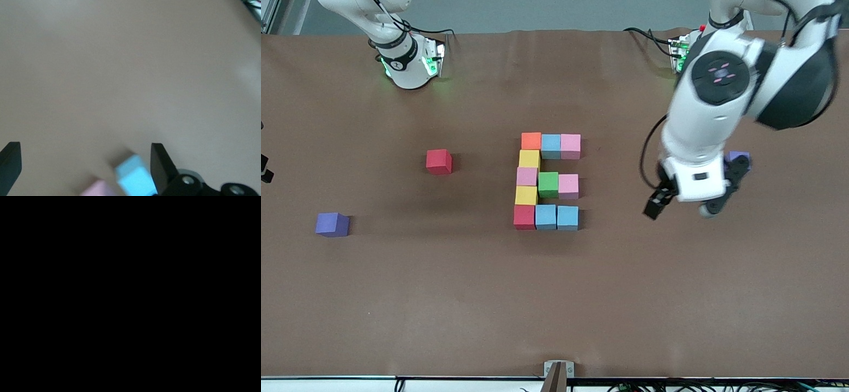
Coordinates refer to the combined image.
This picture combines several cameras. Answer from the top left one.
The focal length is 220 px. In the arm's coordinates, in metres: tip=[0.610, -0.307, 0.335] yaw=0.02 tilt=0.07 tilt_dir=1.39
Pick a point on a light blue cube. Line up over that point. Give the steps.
Light blue cube: pixel (135, 182)
Where the gripper would land: (93, 96)
Error right in the image ≈ 0.085 m
Error up in the image ≈ -0.173 m
Image right, in the arm's axes = (cos(yaw), sin(yaw)) = (cos(0.02), sin(0.02)) = (1.000, 0.020)
Image up, in the arm's axes = (-sin(yaw), cos(yaw)) = (-0.020, 1.000)
Move = error right * image right + error up * image up = 0.085 * (1.000, 0.020) + (-0.173) * (-0.020, 1.000) = (0.088, -0.171) m
Target = tip + move = (0.610, -0.307) + (0.088, -0.171) = (0.698, -0.478) m
Length of the move = sqrt(0.088^2 + (-0.171)^2) = 0.192 m
Lined up before the move (within 0.02 m)? 0.192 >= 0.02, so no
